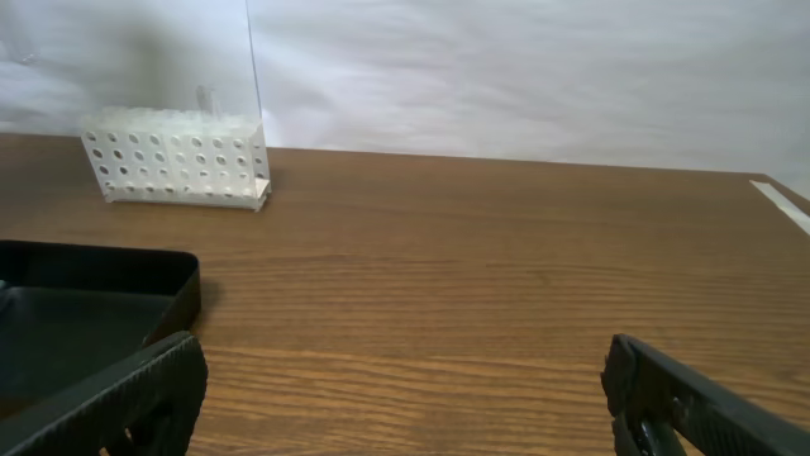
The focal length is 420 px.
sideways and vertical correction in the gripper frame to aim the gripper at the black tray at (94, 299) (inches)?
left: 10.2 inches, then down: 5.4 inches
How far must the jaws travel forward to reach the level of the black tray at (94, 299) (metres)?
about 0.195 metres
